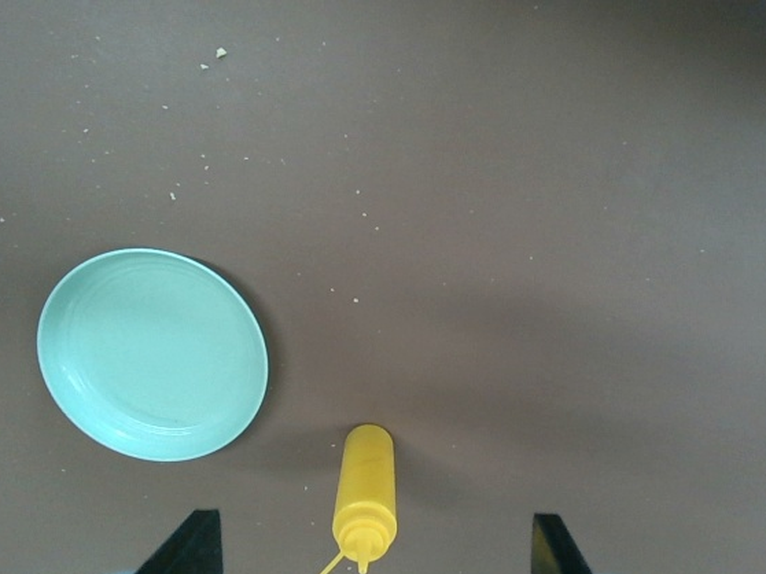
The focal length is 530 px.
Need the left-right offset of the yellow squeeze bottle at (365, 525) wrt the fingertips. Give it in millimetres. Return JSON. Count right as positive.
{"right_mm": -24}
Tell me the gap between the fingertips and the plate at (153, 349). Give it in millimetres. Return JSON.
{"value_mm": 396}
